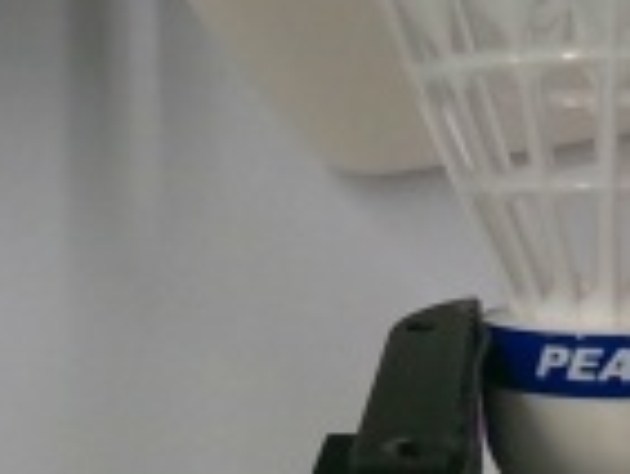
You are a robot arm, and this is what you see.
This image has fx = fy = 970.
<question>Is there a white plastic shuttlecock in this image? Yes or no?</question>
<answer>Yes</answer>
